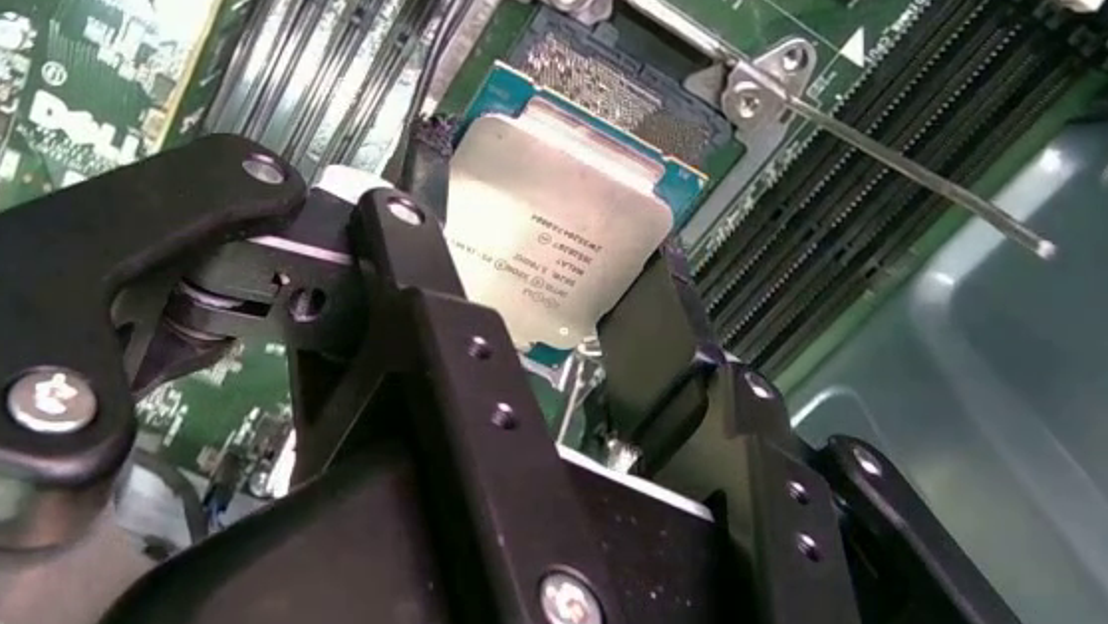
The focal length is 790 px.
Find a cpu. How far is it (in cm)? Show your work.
Location: (560, 225)
Endpoints: (449, 168), (637, 276)
Size in the image = √((637 - 449)² + (276 - 168)²) = 217 px
True size ≈ 4.2 cm
Distance from the camera = focal length × true size / size in the image = 790 × 4.2 / 217 = 15.3 cm
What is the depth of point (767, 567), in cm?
8.0
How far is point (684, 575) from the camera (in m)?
0.082
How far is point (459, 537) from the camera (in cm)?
6.7
